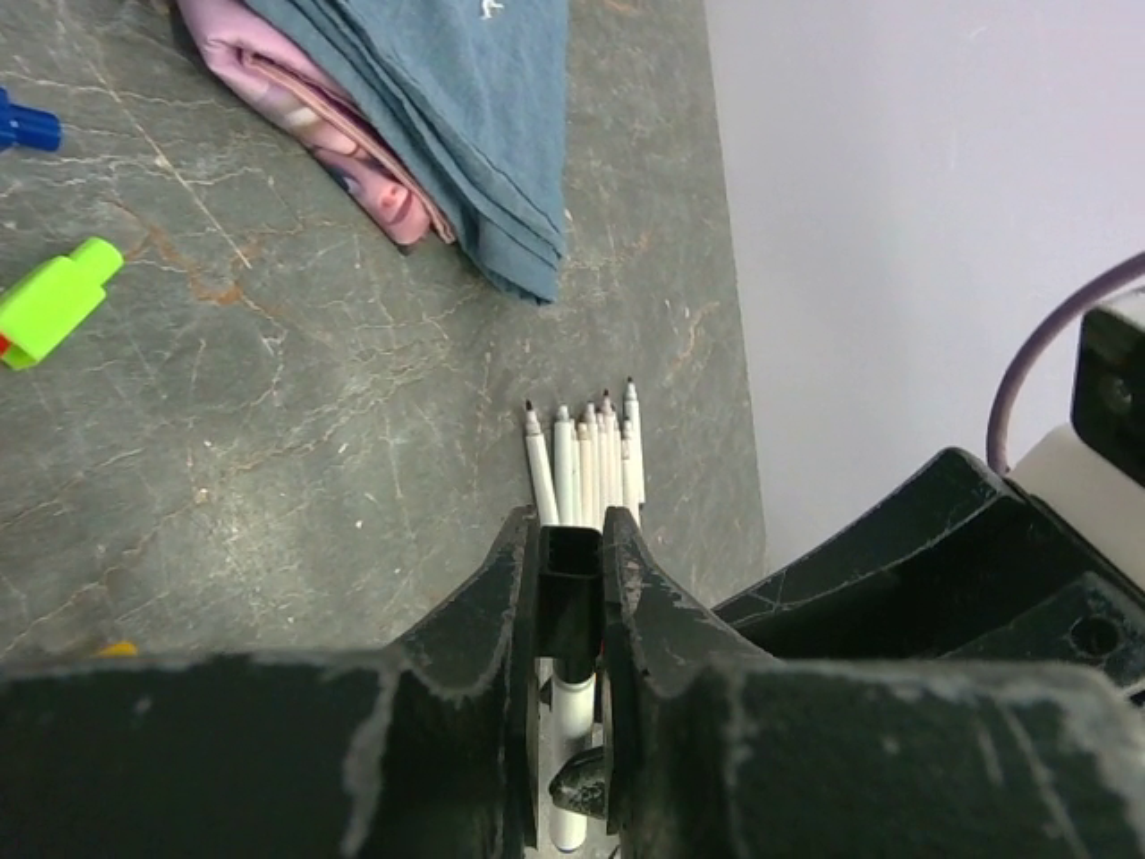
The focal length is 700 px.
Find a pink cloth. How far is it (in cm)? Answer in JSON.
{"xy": [256, 61], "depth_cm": 20.6}
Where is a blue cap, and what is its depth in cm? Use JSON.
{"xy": [42, 126], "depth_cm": 15.7}
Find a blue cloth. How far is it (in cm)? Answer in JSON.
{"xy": [458, 88], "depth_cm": 25.4}
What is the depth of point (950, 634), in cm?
16.7
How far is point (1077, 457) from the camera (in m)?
0.170
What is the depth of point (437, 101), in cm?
24.3
